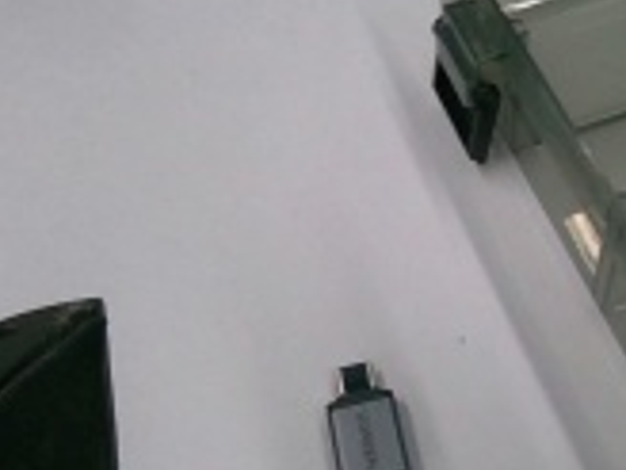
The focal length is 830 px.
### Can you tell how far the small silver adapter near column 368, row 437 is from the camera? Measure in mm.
167

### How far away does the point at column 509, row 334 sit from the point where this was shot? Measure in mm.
181

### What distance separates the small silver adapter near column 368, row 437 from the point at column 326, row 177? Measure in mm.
73

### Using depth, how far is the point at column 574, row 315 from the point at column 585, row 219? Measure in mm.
28

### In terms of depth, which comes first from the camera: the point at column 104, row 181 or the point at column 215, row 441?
point at column 215, row 441

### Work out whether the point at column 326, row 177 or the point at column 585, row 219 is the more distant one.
point at column 326, row 177

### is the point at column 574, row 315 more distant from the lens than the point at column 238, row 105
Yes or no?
no

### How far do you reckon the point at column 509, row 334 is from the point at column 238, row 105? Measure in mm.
99

